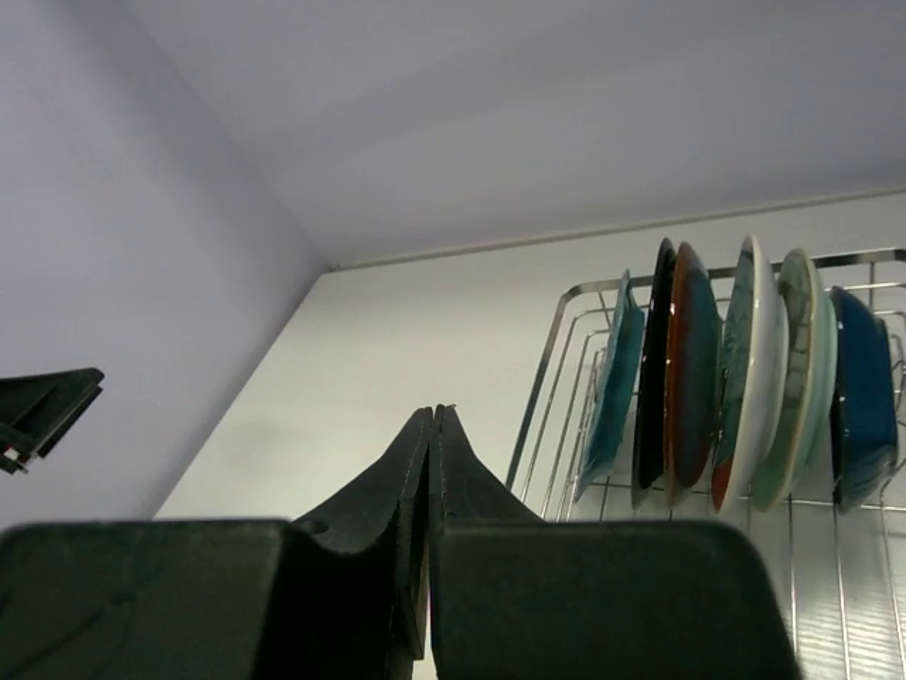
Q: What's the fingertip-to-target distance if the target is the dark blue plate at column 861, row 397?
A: around 32.1 centimetres
